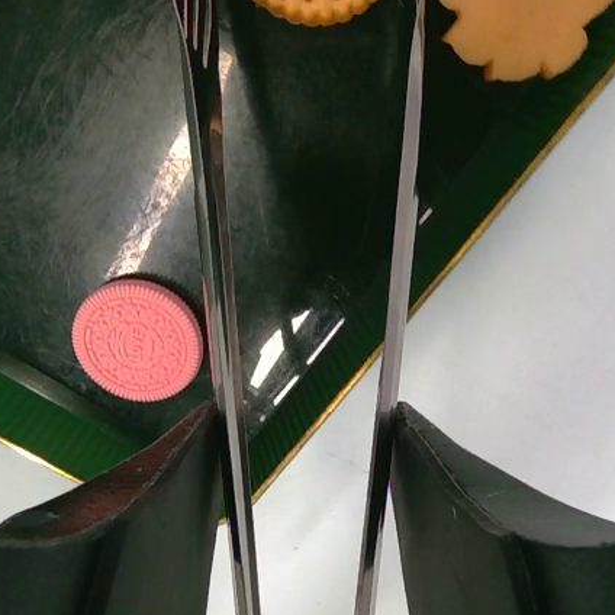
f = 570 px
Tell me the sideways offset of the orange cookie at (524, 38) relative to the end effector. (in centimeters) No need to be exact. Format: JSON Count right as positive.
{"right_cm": 6}
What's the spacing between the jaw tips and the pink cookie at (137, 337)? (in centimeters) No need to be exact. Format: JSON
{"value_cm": 7}
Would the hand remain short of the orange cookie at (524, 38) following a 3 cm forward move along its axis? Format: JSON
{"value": true}
